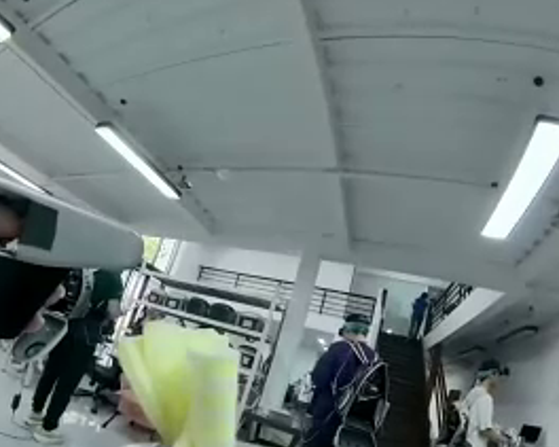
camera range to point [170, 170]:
3490 mm
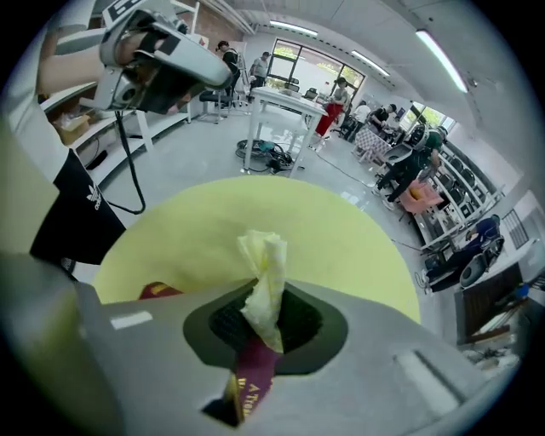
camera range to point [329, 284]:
160 mm
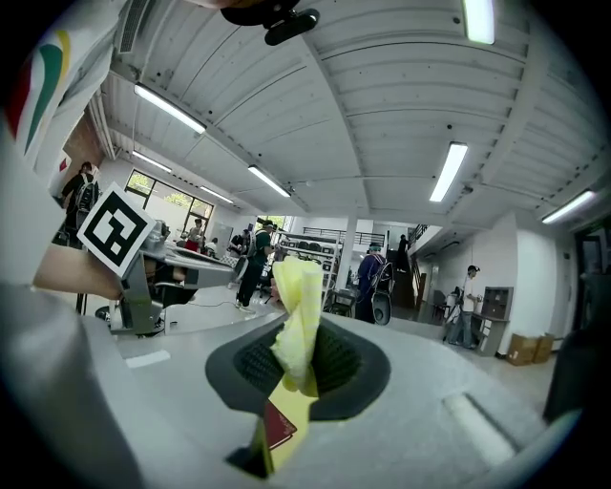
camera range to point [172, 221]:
4015 mm
